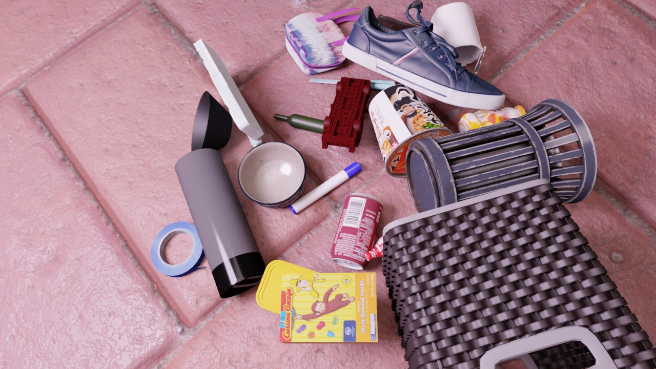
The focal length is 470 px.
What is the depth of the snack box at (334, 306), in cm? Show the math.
Endpoints: (279, 306), (376, 306)
Real size ≈ 13.1 cm
Apparent size = 376 - 279 = 97 px
Distance = focal length · real size / apparent size = 470 · 13.1 / 97 = 63.5 cm
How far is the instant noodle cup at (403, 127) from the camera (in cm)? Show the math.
Endpoints: (388, 86), (435, 138)
Real size ≈ 11.8 cm
Apparent size = √((435 - 388)² + (138 - 86)²) = 70 px
Distance = focal length · real size / apparent size = 470 · 11.8 / 70 = 79.2 cm
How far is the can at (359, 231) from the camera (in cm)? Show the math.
Endpoints: (367, 195), (346, 267)
Real size ≈ 12.2 cm
Apparent size = √((367 - 346)² + (267 - 195)²) = 75 px
Distance = focal length · real size / apparent size = 470 · 12.2 / 75 = 76.5 cm
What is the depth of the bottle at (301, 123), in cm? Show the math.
Endpoints: (273, 116), (323, 127)
Real size ≈ 9.6 cm
Apparent size = √((323 - 273)² + (127 - 116)²) = 51 px
Distance = focal length · real size / apparent size = 470 · 9.6 / 51 = 88.5 cm
